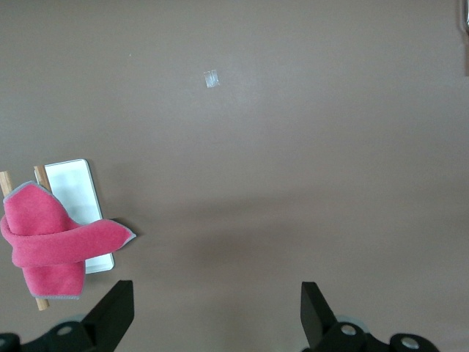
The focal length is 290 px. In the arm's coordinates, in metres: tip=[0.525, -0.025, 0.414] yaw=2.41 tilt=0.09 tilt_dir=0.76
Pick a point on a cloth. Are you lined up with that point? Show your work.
Cloth: at (51, 245)
Where the gripper would land: (233, 172)
Error right in the image ≈ -0.298 m
Error up in the image ≈ -0.092 m
Image right, in the arm's axes = (cos(yaw), sin(yaw)) = (cos(2.41), sin(2.41)) = (-0.744, 0.668)
Image up, in the arm's axes = (-sin(yaw), cos(yaw)) = (-0.668, -0.744)
Move = error right × image right + error up × image up = -0.298 × (-0.744, 0.668) + (-0.092) × (-0.668, -0.744) = (0.283, -0.131) m
New position = tip + move = (0.525, -0.025) + (0.283, -0.131) = (0.808, -0.156) m
Length of the move = √(0.283² + (-0.131)²) = 0.312 m
Lined up (within 0.02 m)? 0.312 ≥ 0.02, so no
